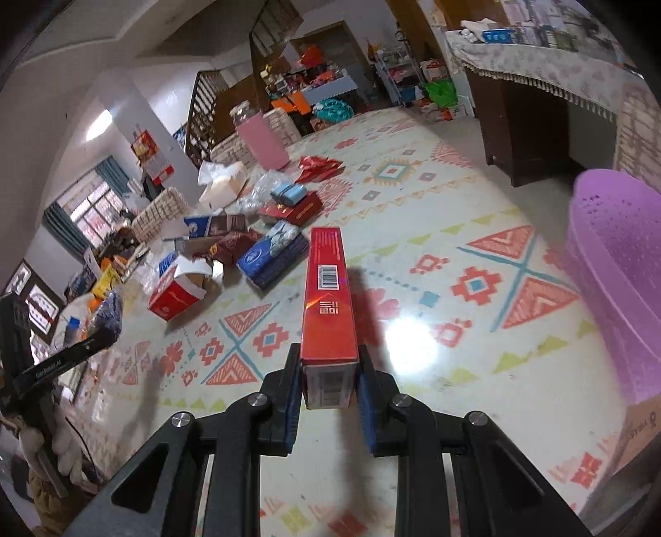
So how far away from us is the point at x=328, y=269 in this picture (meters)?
0.147 m.
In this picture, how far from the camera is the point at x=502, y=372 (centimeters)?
11.0 cm.
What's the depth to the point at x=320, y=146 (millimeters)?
523 mm.
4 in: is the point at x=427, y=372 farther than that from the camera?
Yep.
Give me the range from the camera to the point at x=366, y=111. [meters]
2.558 m.
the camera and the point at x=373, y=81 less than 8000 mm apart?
Yep.
